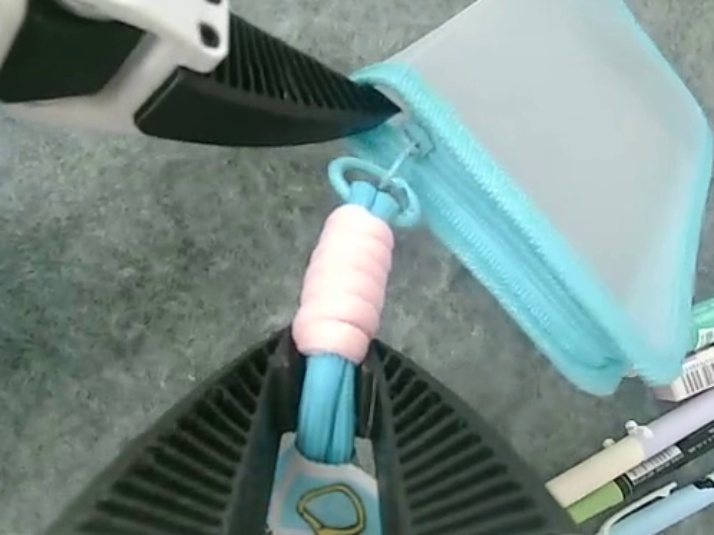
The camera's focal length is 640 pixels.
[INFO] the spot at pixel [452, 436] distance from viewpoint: 0.103 metres
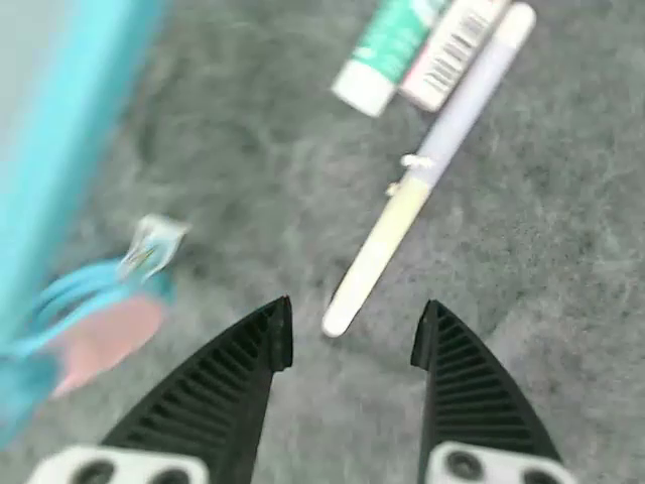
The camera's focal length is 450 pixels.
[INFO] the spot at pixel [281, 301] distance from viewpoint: 0.127 metres
